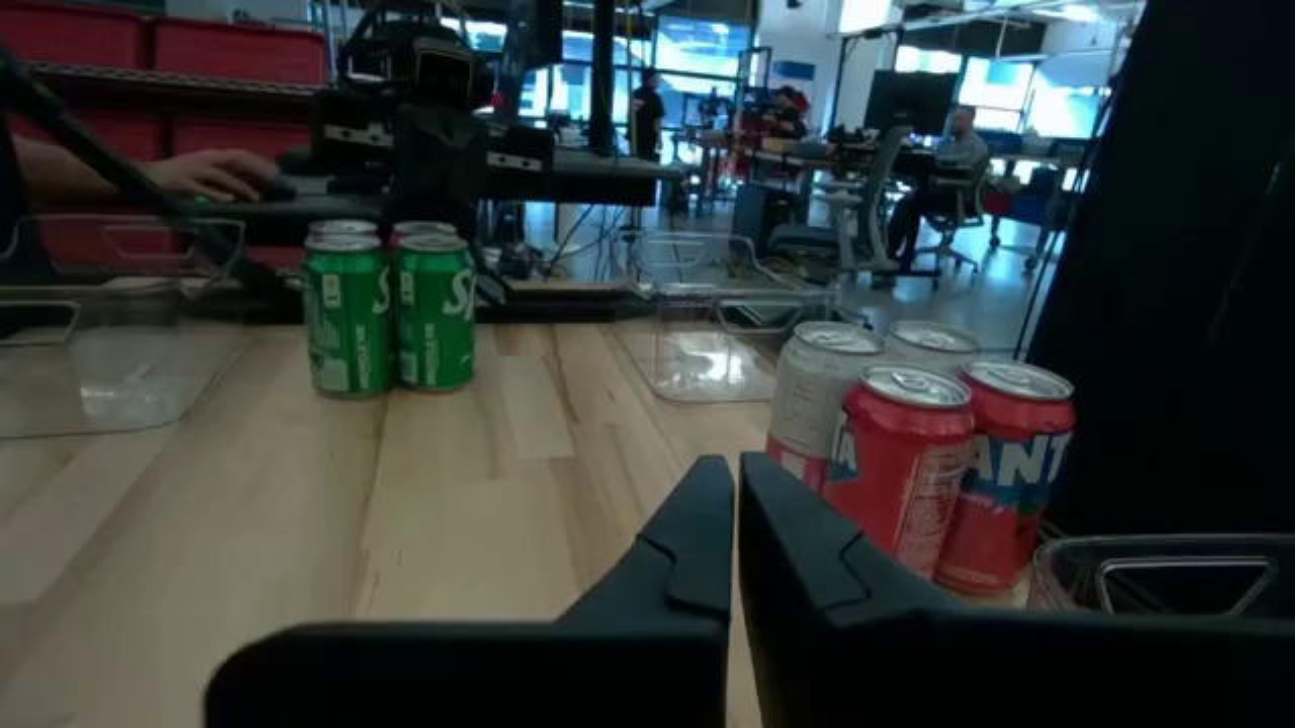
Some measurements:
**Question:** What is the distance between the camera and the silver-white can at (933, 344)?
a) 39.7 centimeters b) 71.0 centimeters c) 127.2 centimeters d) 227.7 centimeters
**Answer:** a

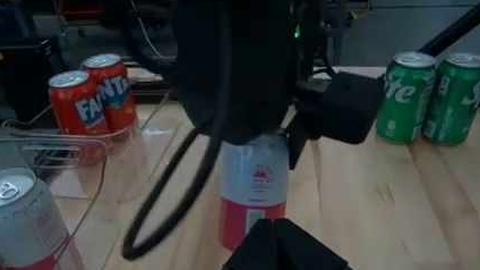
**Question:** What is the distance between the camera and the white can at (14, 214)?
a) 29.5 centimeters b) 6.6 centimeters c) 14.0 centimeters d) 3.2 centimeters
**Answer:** a

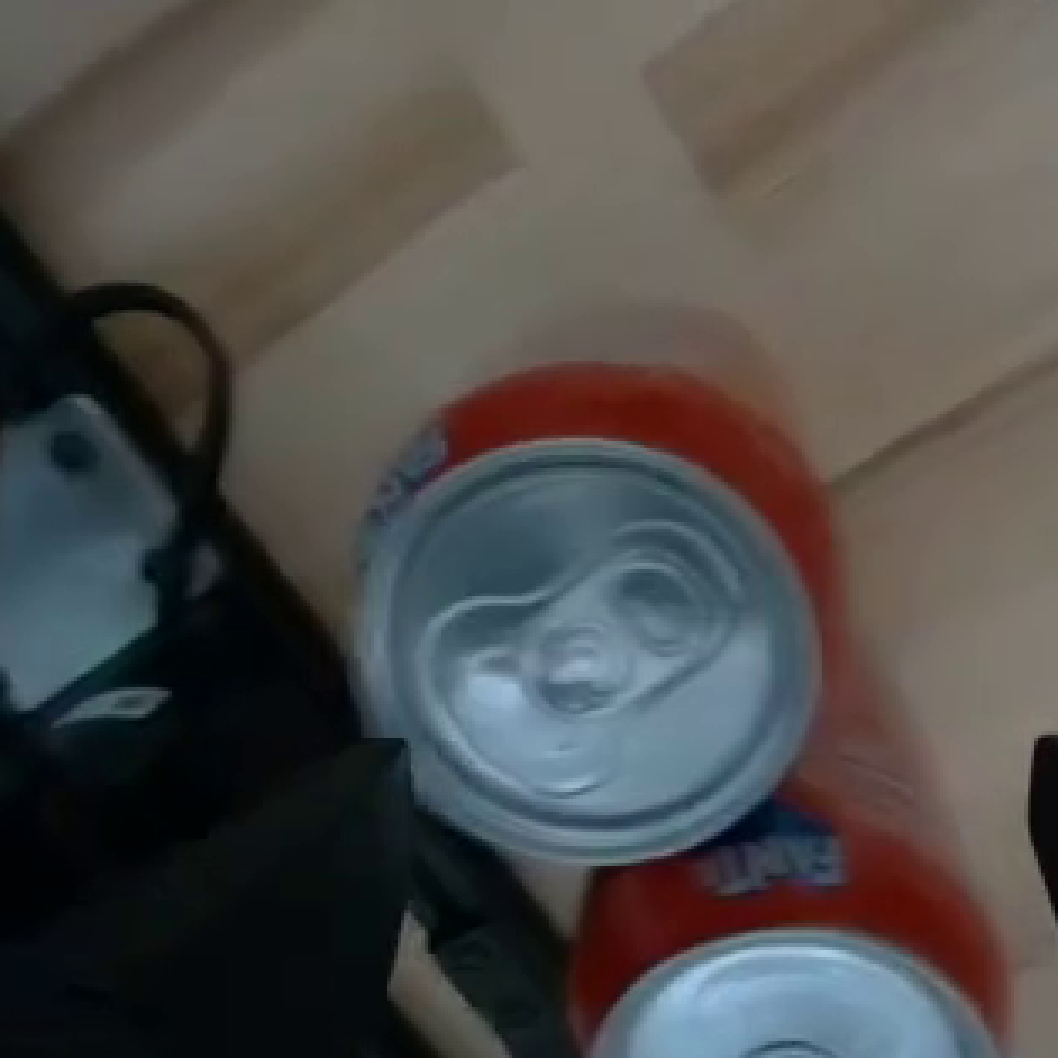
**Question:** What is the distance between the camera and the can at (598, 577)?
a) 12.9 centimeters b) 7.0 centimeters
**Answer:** a

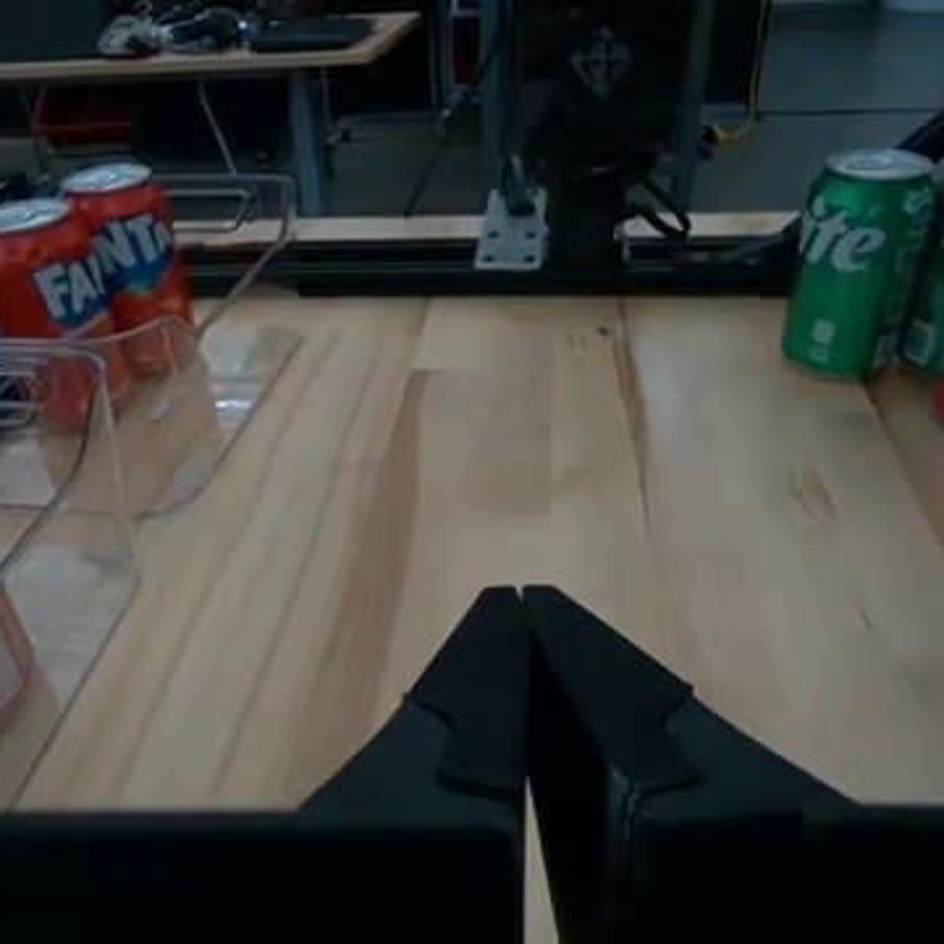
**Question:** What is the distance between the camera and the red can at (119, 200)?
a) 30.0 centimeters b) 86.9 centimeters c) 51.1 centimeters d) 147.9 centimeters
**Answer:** c

